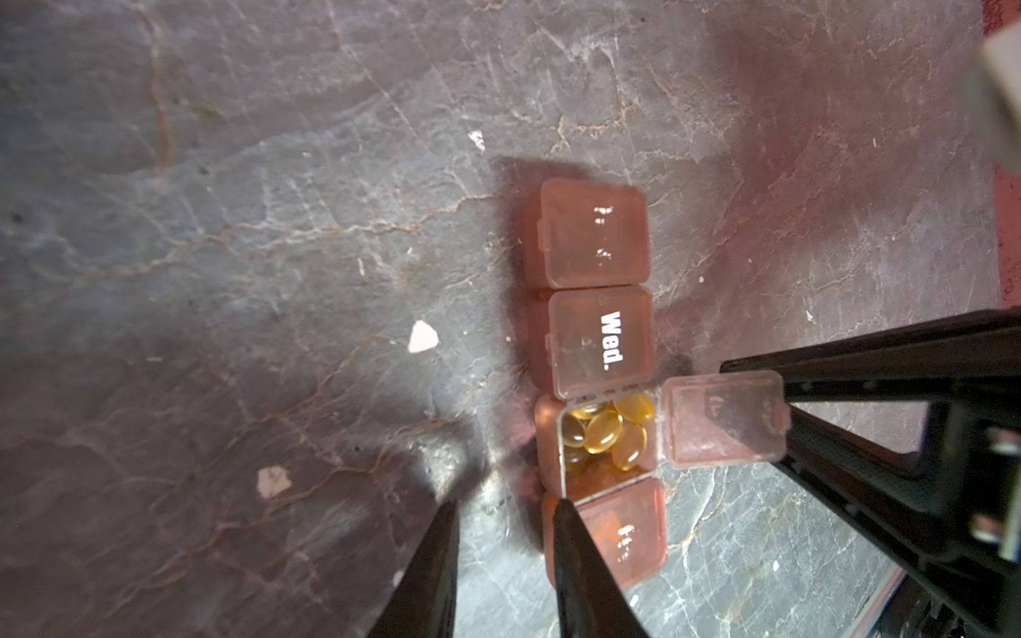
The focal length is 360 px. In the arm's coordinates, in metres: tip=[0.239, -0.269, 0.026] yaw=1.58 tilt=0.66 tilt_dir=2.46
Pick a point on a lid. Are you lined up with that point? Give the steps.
Lid: at (728, 413)
Going straight down, the gripper lands at: (475, 495)
Gap right in the image ≈ 0.074 m
Gap up in the image ≈ 0.022 m
Image right, in the arm's axes = (cos(yaw), sin(yaw)) = (cos(1.58), sin(1.58)) = (-0.009, 1.000)
Image up, in the arm's axes = (-sin(yaw), cos(yaw)) = (-1.000, -0.009)
Move = gap right × image right + gap up × image up = 0.074 × (-0.009, 1.000) + 0.022 × (-1.000, -0.009) = (-0.023, 0.074) m
Target = tip + move = (0.239, -0.269) + (-0.023, 0.074) = (0.216, -0.195) m
Distance to move = √((-0.023)² + 0.074²) = 0.077 m
Lined up (within 0.02 m)? 0.077 ≥ 0.02, so no
